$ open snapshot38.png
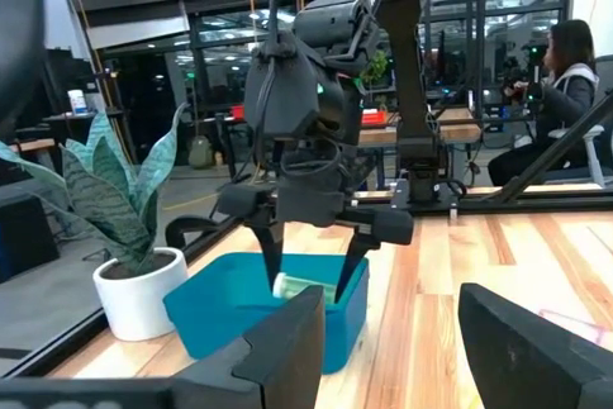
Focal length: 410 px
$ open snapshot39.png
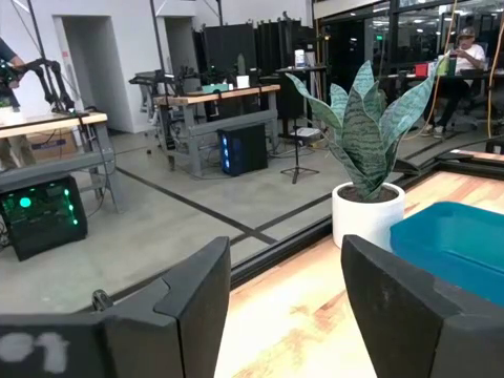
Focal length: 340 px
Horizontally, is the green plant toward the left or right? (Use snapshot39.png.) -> Right.
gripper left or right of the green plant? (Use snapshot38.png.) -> Right.
